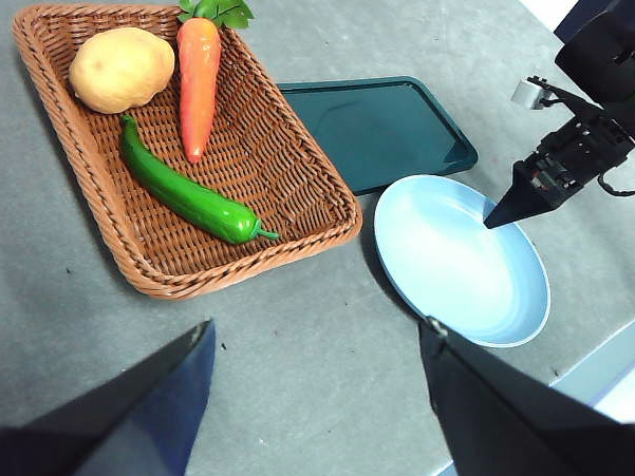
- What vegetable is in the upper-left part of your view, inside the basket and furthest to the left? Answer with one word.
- Potato
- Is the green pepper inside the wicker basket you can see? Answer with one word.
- Yes
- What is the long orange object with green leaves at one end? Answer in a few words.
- a carrot
- Give me the range from the camera to the potato at 122,68. No need to be exact. Don't use digits.
- Thirty-nine centimetres
- Depth of the dark-green pepper at 185,194 from the viewer? No need to be exact. Don't use digits.
- Thirty-seven centimetres
- What's the distance from my viewpoint to the wicker basket at 338,205? No need to be exact. Don't use digits.
- Forty centimetres
